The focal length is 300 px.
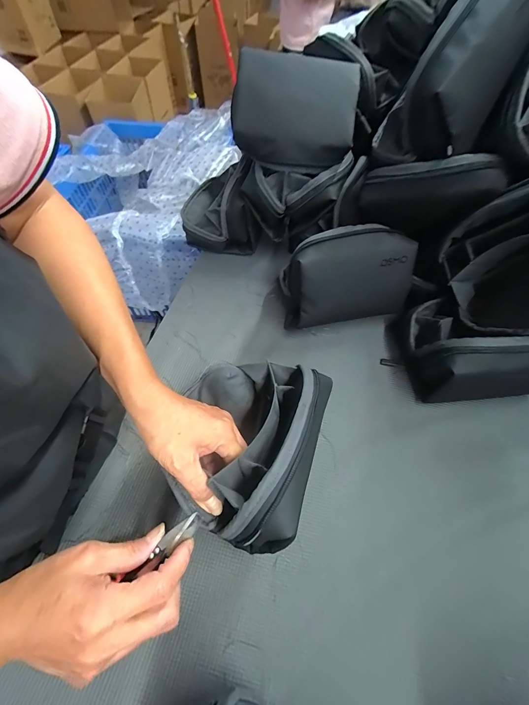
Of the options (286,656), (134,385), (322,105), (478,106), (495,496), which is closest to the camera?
(134,385)

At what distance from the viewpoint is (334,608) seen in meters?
0.290

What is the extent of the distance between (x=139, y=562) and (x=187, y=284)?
38.7 cm

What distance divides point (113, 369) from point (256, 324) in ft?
0.824

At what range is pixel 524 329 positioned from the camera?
30.5cm

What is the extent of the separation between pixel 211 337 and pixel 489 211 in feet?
1.207

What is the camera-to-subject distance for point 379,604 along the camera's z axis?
29.3 cm

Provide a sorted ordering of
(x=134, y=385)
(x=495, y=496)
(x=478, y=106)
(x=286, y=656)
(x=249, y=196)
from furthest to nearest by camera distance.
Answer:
(x=249, y=196) → (x=495, y=496) → (x=478, y=106) → (x=286, y=656) → (x=134, y=385)

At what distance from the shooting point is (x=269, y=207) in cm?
45.1

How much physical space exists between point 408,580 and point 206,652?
0.670 ft

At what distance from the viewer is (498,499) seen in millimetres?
336

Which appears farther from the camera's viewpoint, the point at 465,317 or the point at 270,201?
the point at 270,201

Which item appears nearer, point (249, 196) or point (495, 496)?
point (495, 496)

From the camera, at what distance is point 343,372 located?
1.409 feet

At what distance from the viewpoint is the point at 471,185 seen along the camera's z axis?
1.089 ft

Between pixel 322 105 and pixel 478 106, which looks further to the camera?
pixel 322 105

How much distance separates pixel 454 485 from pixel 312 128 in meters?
0.475

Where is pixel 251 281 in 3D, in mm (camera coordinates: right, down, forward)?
(-22, -122, 511)

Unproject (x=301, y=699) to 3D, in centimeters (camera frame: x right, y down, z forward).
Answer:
(3.1, 29.3, 25.1)

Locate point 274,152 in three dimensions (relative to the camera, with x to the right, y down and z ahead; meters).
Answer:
(0.013, -0.269, 0.401)

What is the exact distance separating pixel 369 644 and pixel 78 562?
26.9 cm

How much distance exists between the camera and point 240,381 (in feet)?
1.070

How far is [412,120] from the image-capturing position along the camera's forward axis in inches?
12.98
